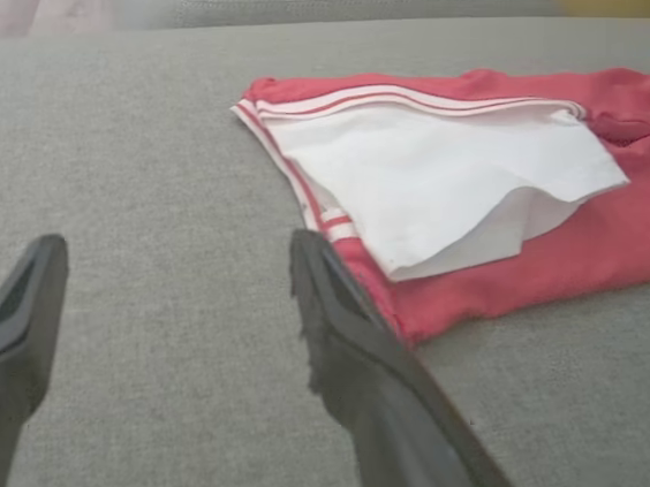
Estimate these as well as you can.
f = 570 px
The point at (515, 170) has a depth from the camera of 25.2 centimeters.
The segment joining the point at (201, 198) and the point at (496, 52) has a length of 28.1 centimeters.
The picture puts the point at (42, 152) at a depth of 26.8 centimeters.
